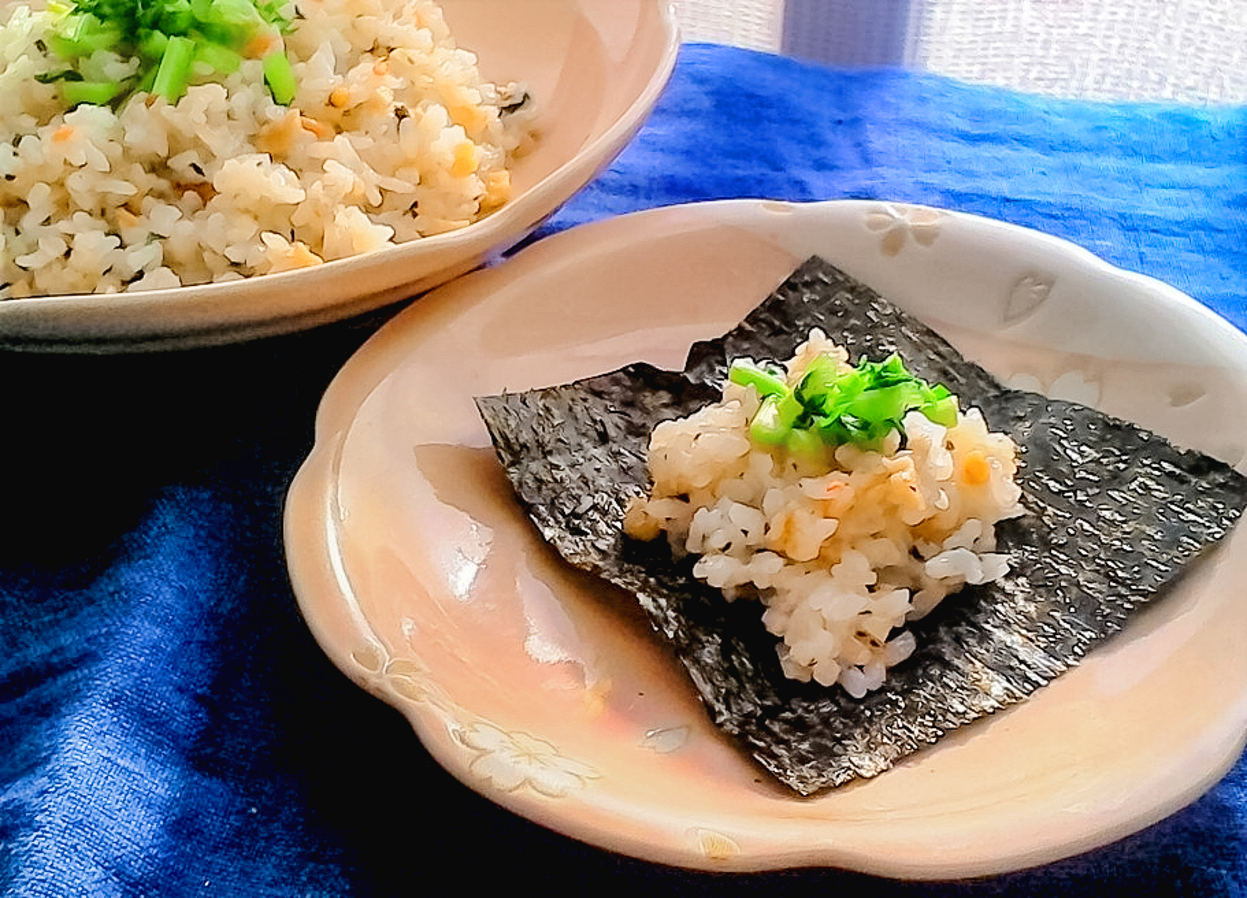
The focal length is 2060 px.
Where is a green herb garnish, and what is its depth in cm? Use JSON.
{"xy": [841, 403], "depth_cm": 37.6}
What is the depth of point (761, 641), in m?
0.372
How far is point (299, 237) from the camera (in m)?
0.431
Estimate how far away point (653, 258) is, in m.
0.446
